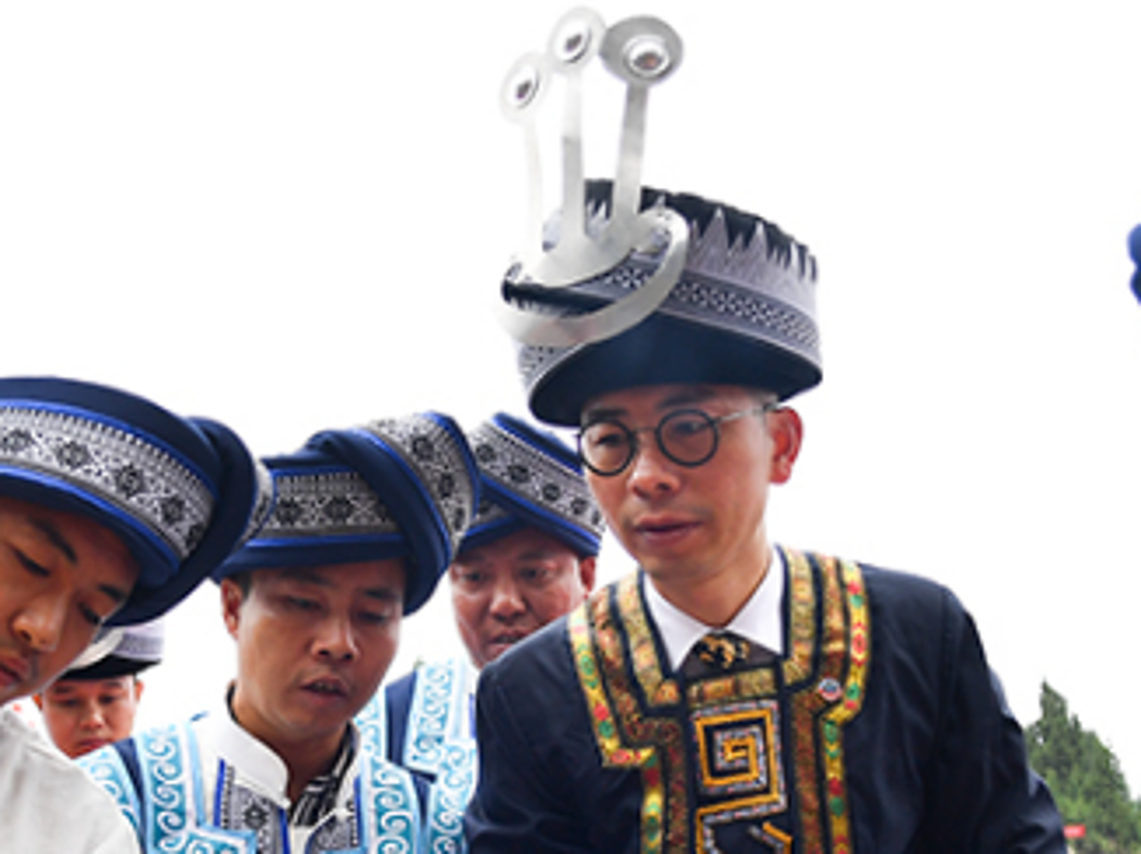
**Question:** 0.63 ft wide hole, the silver ornament on hat at pixel (628, 208) pass or not
**Answer:** yes

**Question:** I'm curious how long the silver ornament on hat at pixel (628, 208) is.
**Answer:** 0.8 ft

